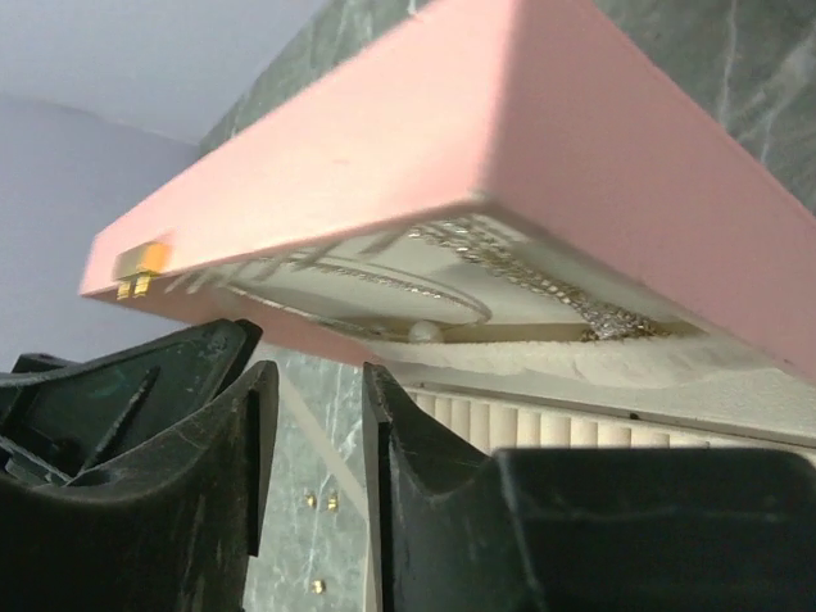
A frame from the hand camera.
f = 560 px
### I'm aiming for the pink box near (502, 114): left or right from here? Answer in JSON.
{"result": "right"}

